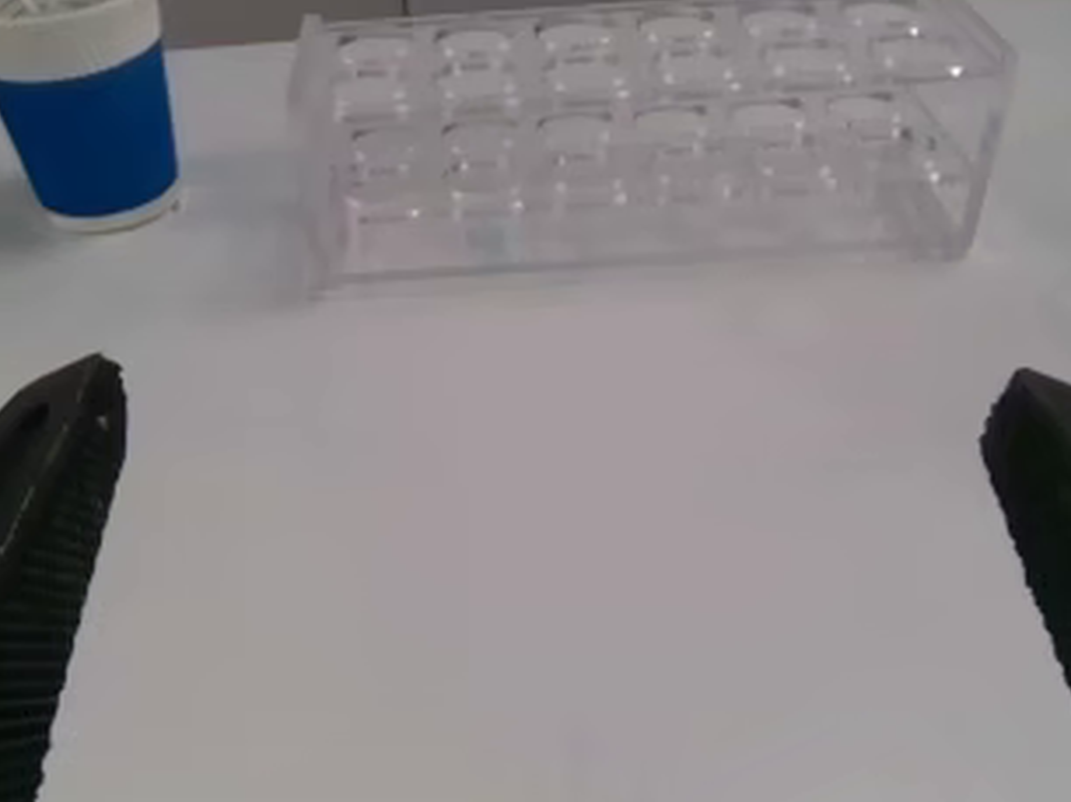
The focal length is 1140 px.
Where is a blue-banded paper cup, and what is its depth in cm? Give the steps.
Location: (68, 64)
Endpoints: (59, 11), (124, 226)
Apparent size = √((124 - 59)² + (226 - 11)²) = 225 px
True size ≈ 8.8 cm
Depth = focal length · true size / apparent size = 1140 · 8.8 / 225 = 44.6 cm
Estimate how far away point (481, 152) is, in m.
0.391
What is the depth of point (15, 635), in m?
0.090
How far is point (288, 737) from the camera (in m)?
0.269
